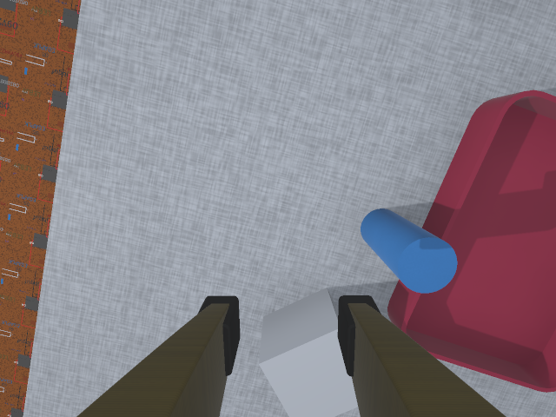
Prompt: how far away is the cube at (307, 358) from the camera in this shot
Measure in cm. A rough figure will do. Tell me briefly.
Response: The estimated depth of the cube at (307, 358) from the camera is 19 centimetres.

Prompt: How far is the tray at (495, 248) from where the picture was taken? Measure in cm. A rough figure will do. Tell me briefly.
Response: The camera is separated from the tray at (495, 248) by 23 centimetres.

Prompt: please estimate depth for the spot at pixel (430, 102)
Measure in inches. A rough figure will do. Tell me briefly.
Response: In camera coordinates, the spot at pixel (430, 102) has a depth of 8 inches.

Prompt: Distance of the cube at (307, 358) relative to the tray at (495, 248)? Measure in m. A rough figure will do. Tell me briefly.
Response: Between the tray at (495, 248) and the cube at (307, 358), the distance is 0.16 metres.

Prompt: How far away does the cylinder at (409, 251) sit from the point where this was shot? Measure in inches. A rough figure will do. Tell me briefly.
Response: The cylinder at (409, 251) lies at roughly 6 inches from the camera.

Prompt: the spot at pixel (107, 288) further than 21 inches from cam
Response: No.

